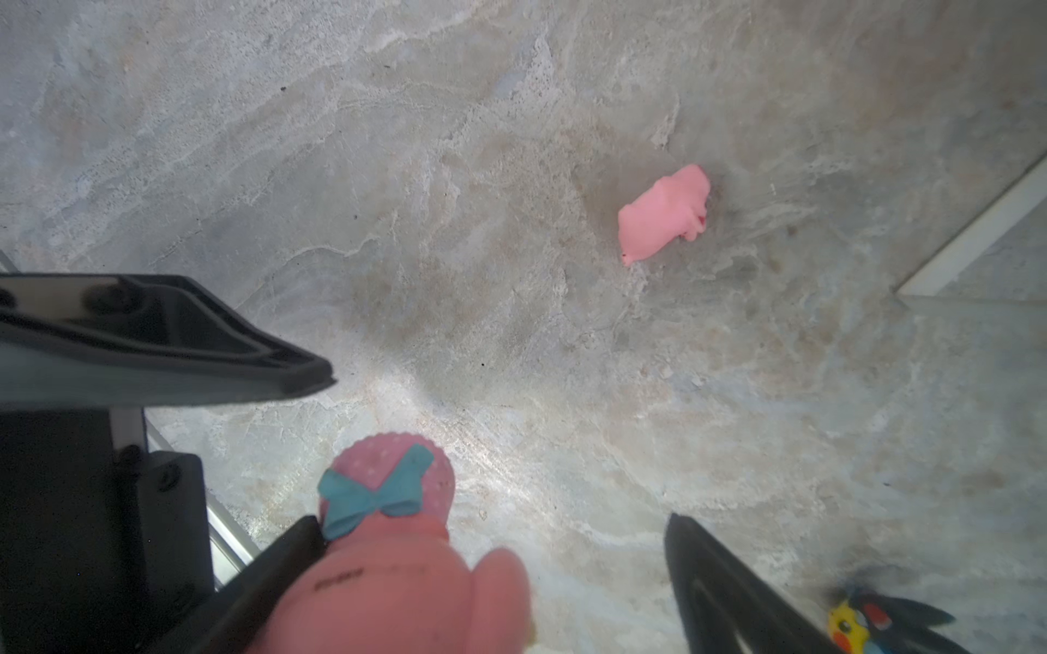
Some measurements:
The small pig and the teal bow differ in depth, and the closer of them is the teal bow.
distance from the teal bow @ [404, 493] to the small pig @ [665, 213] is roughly 16 cm
